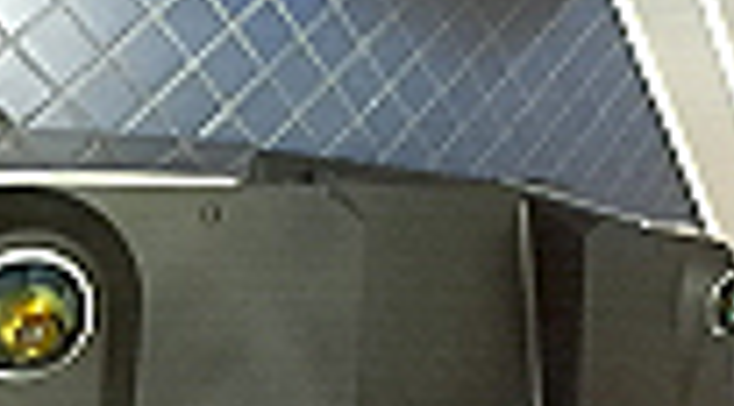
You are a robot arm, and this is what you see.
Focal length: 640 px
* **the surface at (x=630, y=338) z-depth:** 51.6 centimetres.
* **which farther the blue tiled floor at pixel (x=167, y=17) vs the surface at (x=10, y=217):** The blue tiled floor at pixel (x=167, y=17).
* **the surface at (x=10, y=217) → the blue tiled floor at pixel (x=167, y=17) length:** 36.2 centimetres.
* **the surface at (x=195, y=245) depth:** 30.7 centimetres.
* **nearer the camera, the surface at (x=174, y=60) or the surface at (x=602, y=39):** The surface at (x=174, y=60).
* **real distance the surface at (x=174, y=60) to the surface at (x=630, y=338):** 44.9 centimetres.
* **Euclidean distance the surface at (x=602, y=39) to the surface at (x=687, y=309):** 48.6 centimetres.
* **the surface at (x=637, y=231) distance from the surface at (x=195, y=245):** 35.7 centimetres.
